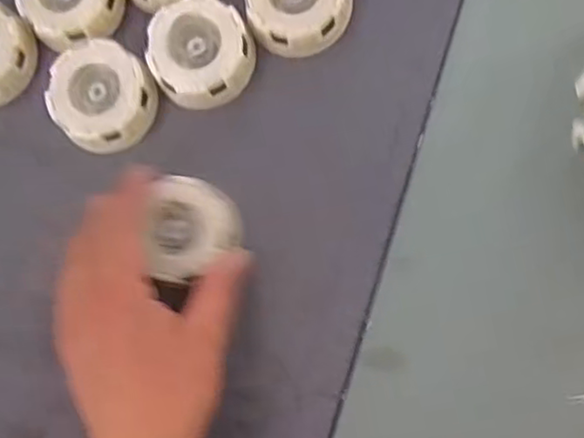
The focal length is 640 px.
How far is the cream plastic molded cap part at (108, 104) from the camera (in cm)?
38.5
